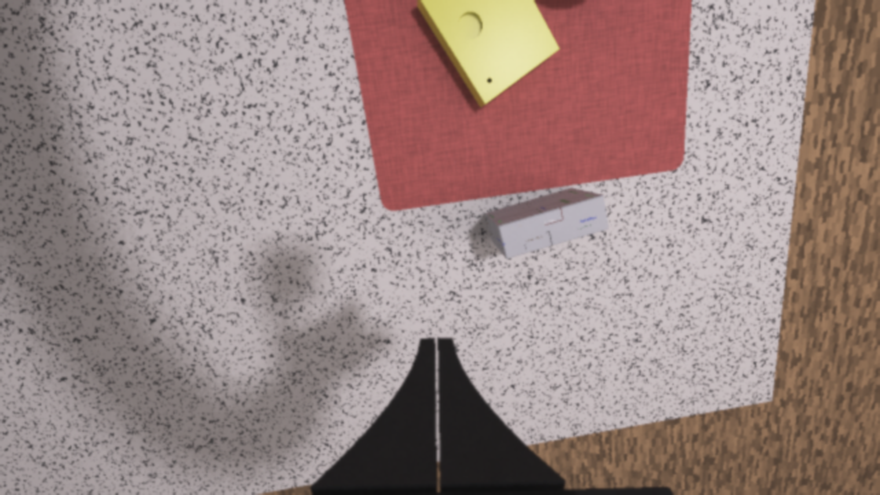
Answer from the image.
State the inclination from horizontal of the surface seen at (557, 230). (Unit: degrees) 0 degrees
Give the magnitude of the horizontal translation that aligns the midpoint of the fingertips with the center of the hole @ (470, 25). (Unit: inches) 6.4in
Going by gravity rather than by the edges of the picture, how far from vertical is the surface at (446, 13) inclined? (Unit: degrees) 90 degrees
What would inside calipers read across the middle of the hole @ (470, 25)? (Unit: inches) 0.7in
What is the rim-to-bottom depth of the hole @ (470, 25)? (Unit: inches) 0.2in
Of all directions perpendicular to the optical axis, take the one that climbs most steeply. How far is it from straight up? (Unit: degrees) 75 degrees
